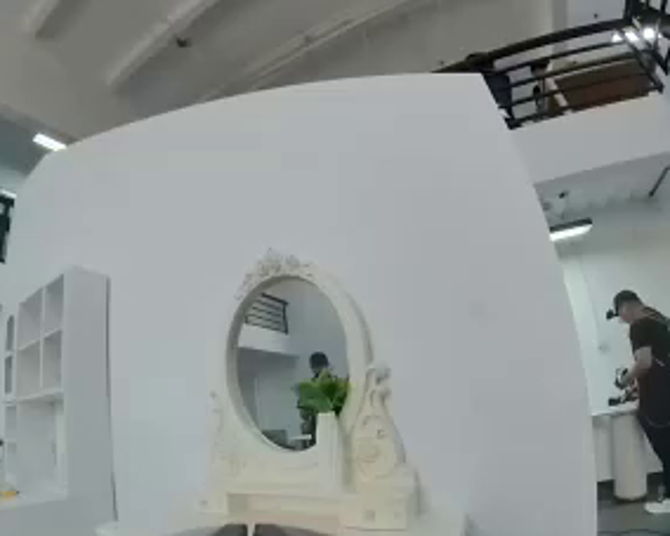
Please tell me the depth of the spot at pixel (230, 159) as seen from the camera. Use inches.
roughly 59.0 inches

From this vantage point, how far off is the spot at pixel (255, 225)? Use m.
roughly 1.323 metres

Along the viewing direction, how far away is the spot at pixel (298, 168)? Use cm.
roughly 131.6 centimetres

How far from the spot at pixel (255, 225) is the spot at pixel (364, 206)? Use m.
roughly 0.415 metres

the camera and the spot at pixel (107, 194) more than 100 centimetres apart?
yes

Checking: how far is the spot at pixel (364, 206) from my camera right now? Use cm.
roughly 116.4 centimetres

